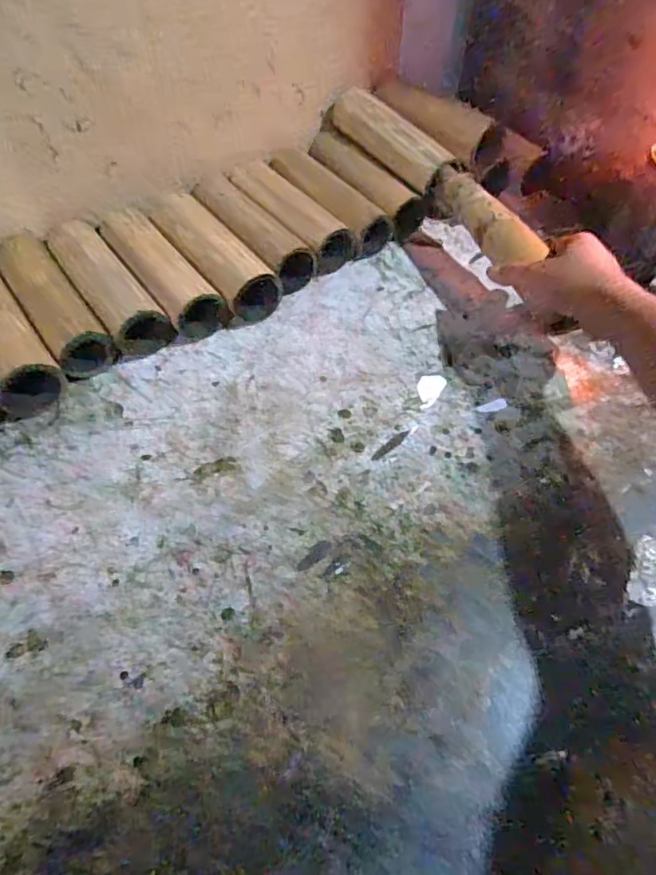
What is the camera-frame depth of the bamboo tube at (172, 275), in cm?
57.9
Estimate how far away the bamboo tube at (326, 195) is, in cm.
66.5
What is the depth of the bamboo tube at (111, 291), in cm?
56.9
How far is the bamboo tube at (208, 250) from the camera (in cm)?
60.4
